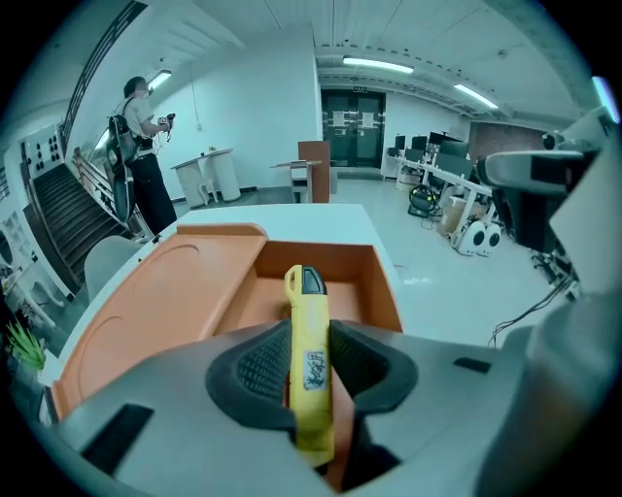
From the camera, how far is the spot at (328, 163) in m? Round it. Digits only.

2.01

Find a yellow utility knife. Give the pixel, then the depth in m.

(305, 319), 0.10 m

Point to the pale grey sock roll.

not in frame

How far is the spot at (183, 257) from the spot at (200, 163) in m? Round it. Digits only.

2.92

